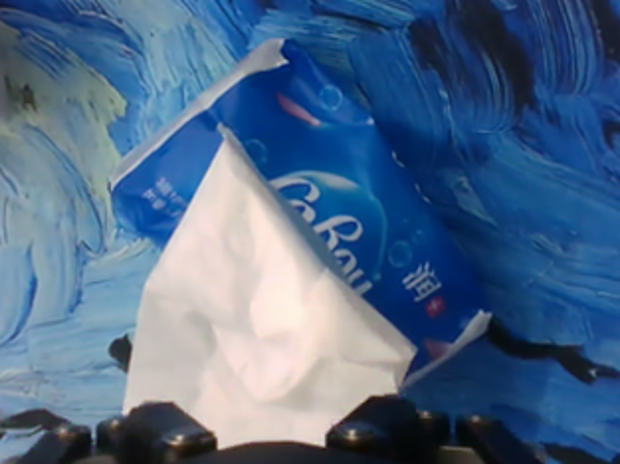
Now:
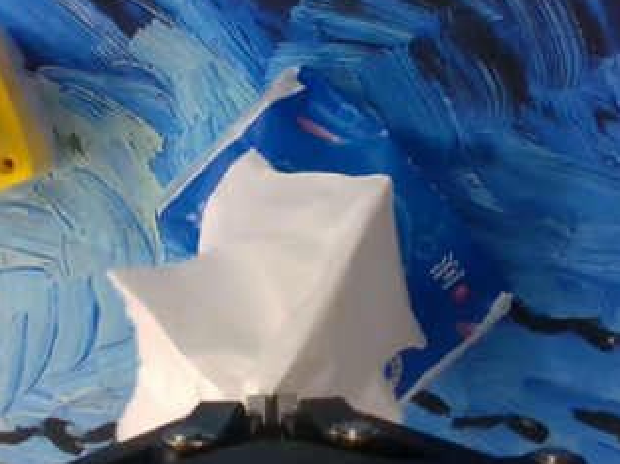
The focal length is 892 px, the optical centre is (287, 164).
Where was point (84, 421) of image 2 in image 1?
[7, 404]
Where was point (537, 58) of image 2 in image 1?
[548, 56]
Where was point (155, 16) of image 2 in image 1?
out of view
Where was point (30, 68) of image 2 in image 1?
out of view
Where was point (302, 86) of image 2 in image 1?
[284, 60]
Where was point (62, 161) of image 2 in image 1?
[11, 115]
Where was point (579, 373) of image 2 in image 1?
[554, 404]
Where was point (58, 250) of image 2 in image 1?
out of view
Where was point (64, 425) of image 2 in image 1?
out of view
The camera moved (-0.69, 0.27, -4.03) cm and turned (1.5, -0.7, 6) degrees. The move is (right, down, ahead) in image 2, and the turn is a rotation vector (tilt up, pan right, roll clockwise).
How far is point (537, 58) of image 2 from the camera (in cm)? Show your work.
Same point in image 1: (548, 56)
Lens distortion: small
With the camera's turn undone = (548, 56) rotated by (-1.5, 0.7, -6) degrees = (547, 52)
Disparity in x = 547 - 537 = 10 px
Pixels from centre = 547 - 287 = 260 px
Depth = (focal length · move right - pixels from centre · move ahead) / disparity = (892 · (-0.69) - 260 · (-4.03)) / 10 = (-615.48 - (-1047.8)) / 10 = 432.32 / 10 = 43.2 cm
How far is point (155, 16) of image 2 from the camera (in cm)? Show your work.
Same point in image 1: out of view, so can't triangulate
Depth ≈ 41.4 cm
